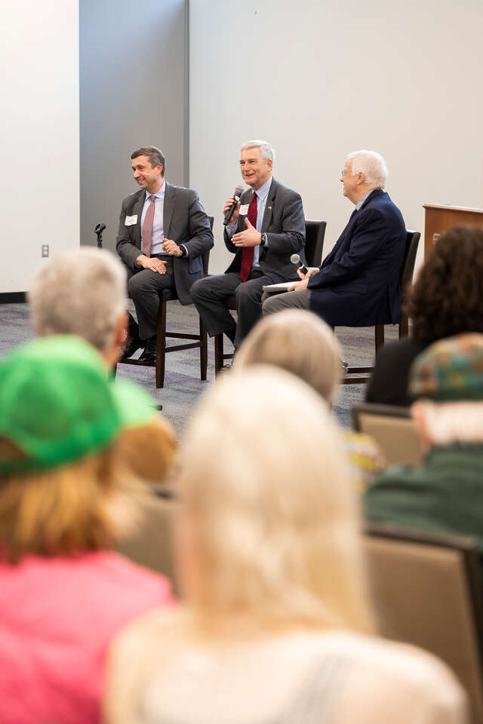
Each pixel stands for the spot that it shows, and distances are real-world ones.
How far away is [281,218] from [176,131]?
8198 mm

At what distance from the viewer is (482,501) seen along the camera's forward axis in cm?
243

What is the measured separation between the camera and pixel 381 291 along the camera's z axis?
9.35 metres

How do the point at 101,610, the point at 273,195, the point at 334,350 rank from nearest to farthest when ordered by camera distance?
the point at 101,610 → the point at 334,350 → the point at 273,195

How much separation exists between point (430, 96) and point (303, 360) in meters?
10.9

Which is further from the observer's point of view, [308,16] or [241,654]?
[308,16]

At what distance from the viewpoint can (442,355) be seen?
106 inches

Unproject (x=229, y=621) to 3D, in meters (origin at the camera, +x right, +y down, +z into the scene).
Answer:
(-0.01, 0.21, 1.39)

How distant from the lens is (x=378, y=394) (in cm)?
454

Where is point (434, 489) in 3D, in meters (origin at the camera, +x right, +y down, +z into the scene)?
(0.28, 0.18, 2.48)

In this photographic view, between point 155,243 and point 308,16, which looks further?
point 308,16

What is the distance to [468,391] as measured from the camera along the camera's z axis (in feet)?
8.65

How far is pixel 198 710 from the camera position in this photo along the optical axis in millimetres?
1366

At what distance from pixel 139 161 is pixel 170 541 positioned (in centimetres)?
828

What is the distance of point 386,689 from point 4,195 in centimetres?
1503

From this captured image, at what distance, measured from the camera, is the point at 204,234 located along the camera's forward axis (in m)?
10.8

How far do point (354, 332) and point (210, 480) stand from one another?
13.5 m

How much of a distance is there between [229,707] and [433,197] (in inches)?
520

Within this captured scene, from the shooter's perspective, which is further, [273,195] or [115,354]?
[273,195]

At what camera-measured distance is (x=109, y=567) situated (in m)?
1.84

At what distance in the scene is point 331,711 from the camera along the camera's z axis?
1.33 m

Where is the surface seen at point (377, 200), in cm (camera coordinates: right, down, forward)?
(74, -88, 942)

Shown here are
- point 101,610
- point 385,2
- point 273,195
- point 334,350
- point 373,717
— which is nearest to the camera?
point 373,717
